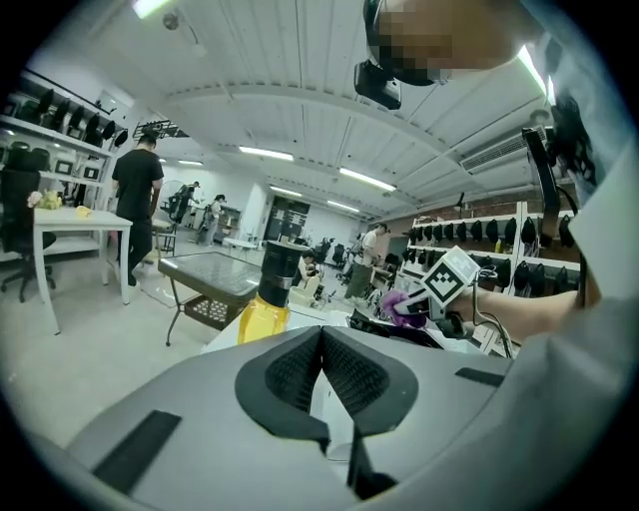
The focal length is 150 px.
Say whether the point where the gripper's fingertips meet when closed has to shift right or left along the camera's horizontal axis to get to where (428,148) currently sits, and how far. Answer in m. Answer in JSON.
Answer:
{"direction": "right", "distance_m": 1.557}

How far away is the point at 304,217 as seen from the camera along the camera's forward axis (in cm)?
496.9

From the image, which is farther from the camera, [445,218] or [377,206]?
[377,206]

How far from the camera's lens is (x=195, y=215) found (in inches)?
159.64

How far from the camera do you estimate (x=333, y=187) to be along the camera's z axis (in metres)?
4.598

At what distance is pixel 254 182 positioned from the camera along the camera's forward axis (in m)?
4.162

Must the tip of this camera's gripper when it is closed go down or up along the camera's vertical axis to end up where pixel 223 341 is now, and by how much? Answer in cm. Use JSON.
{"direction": "down", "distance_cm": 11.1}

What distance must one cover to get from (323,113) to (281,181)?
124.91 inches

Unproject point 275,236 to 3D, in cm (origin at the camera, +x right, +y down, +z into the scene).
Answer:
(-147.8, -56.3, 499.6)

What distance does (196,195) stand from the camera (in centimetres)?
394.0

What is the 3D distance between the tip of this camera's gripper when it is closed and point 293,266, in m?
0.058

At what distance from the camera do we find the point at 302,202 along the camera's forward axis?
494.2 centimetres

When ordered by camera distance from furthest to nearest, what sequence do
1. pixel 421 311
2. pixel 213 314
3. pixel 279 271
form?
1. pixel 213 314
2. pixel 421 311
3. pixel 279 271

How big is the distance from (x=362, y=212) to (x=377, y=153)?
8.194ft

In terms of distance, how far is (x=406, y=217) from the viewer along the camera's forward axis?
12.820 ft

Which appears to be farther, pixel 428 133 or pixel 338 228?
pixel 338 228

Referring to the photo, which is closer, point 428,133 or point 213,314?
point 213,314

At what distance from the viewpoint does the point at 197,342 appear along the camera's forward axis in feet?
2.992

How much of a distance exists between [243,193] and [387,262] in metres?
4.752

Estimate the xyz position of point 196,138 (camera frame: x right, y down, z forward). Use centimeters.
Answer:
(-305.7, -286.8, 257.9)

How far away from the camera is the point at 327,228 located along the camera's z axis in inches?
196.83

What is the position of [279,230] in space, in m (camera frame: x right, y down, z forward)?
(-1.338, -0.765, 4.988)

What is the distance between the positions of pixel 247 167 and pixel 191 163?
212.6 cm

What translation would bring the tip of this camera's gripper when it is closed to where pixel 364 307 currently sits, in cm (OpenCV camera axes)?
(94.7, 109.0, 280.7)

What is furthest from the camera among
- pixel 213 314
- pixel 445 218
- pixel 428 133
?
pixel 445 218

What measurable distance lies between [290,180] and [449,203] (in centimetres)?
456.3

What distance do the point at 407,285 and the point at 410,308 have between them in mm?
2579
